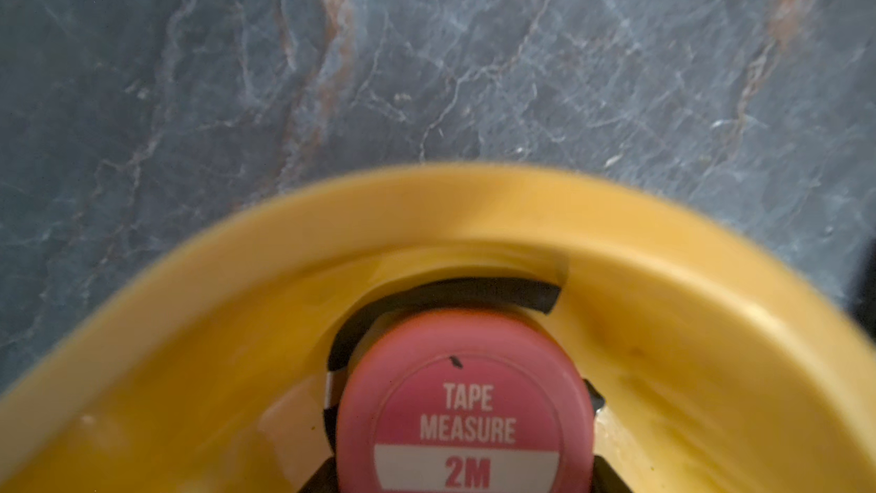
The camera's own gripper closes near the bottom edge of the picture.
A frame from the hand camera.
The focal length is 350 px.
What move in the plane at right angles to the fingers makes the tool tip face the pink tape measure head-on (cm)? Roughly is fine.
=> Shift 0 centimetres to the right and 3 centimetres up.
